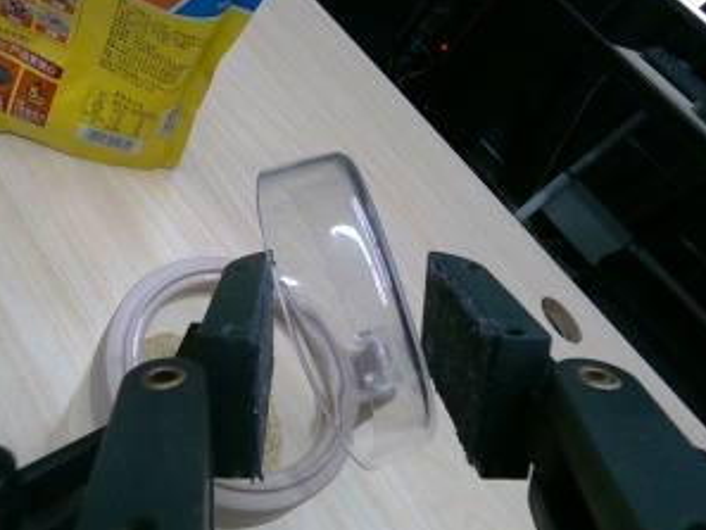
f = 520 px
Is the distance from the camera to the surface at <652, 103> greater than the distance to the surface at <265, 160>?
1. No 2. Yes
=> 2
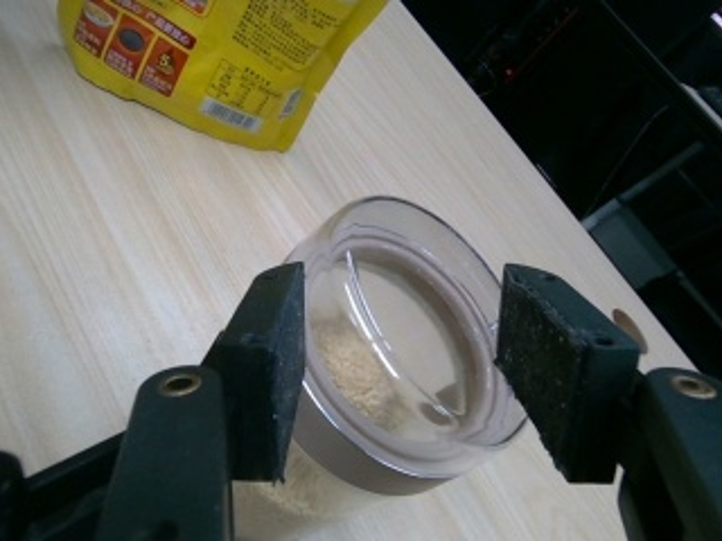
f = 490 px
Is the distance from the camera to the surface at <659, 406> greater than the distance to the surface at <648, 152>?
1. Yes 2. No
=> 2
